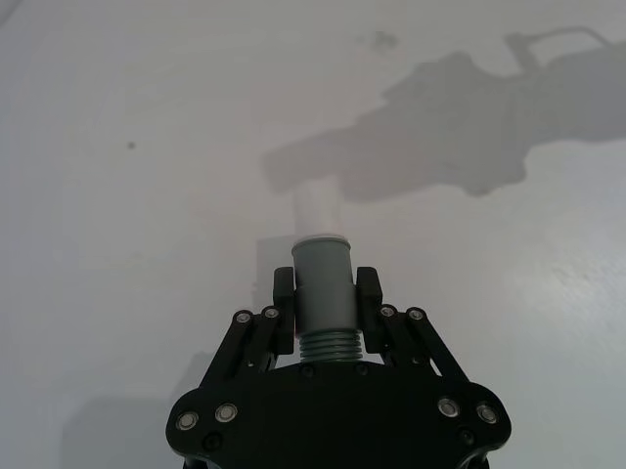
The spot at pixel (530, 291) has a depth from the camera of 19.1 cm.
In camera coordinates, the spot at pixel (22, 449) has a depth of 19.7 cm.
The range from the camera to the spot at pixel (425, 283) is 20.3 cm.
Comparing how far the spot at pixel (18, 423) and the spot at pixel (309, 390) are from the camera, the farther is the spot at pixel (18, 423).
